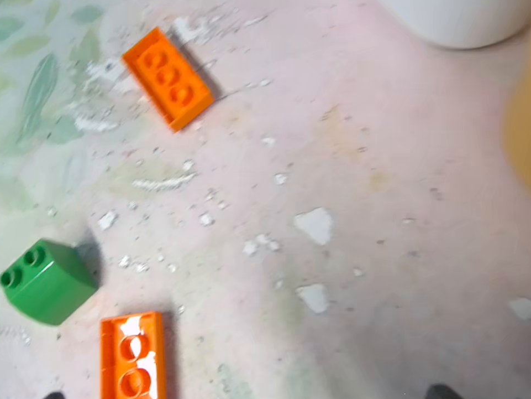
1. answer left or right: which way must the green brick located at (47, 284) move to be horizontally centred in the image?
Right.
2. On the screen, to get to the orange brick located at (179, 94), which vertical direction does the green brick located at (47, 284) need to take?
Up.
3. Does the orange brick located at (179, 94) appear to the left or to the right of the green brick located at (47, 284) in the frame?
Right.
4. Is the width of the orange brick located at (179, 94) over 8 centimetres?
No.
